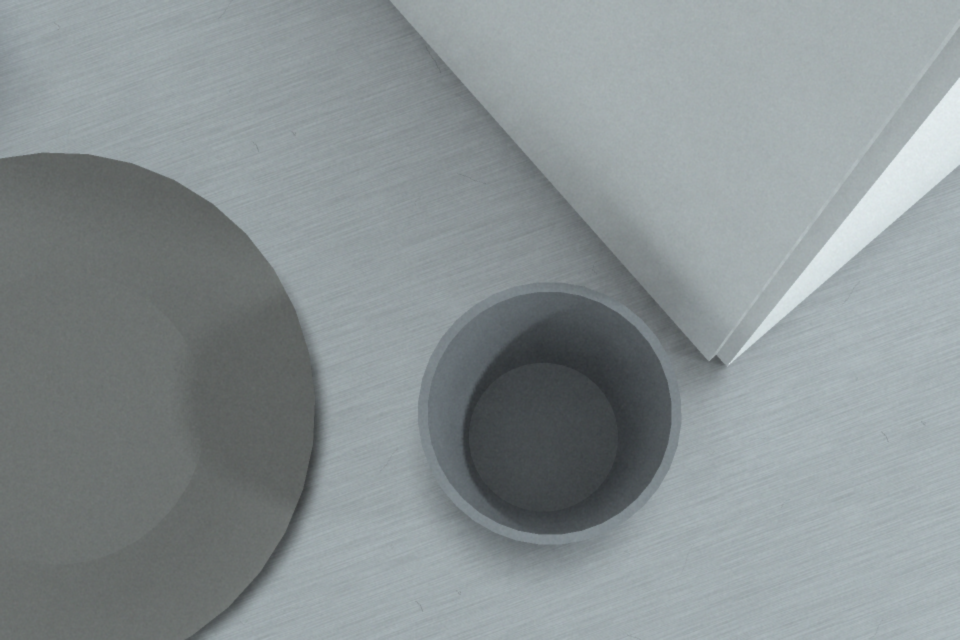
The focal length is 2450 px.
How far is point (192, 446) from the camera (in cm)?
83.4
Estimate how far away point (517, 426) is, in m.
0.835
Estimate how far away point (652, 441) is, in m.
0.777
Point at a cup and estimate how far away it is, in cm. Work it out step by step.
Pixel: (549, 413)
Endpoints: (418, 413), (680, 413)
Size in the image = 680 − 418 = 262 px
Real size ≈ 8.1 cm
Distance from the camera = focal length × real size / size in the image = 2450 × 8.1 / 262 = 75.7 cm
